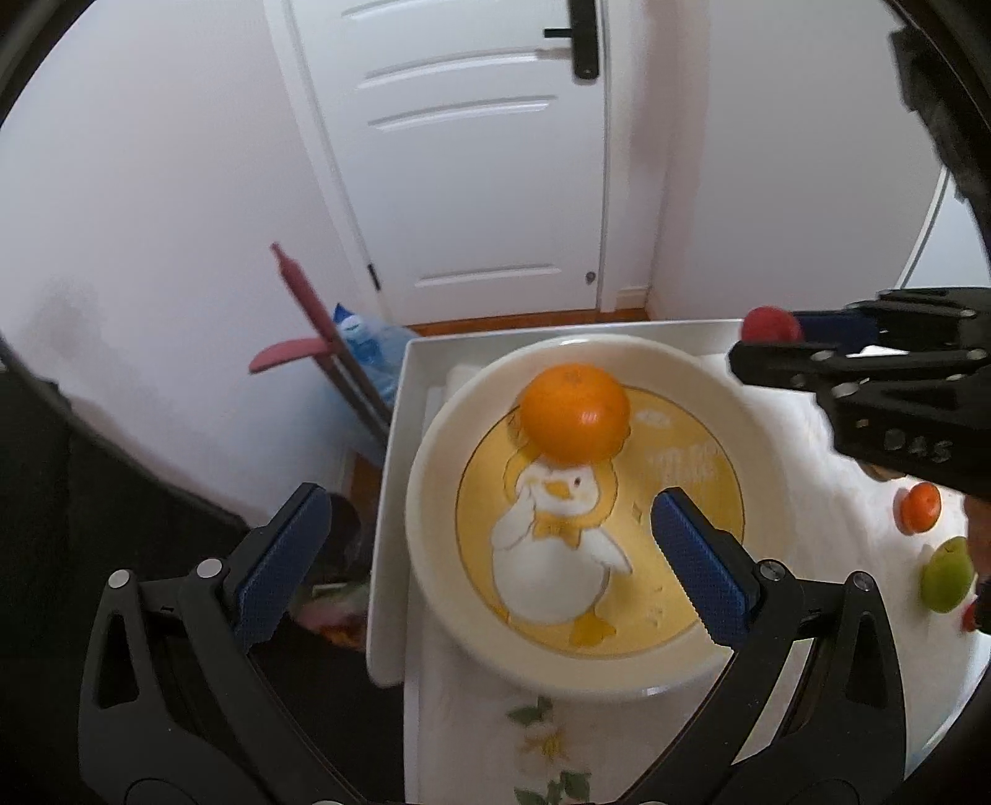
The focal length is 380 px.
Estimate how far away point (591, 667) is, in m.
0.129
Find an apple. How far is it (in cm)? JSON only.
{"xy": [770, 324], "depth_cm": 12.6}
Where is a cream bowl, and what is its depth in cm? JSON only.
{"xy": [434, 558], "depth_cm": 15.9}
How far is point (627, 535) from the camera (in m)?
0.177
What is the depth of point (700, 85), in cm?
57.4
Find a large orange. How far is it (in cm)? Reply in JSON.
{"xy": [575, 412], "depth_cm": 17.9}
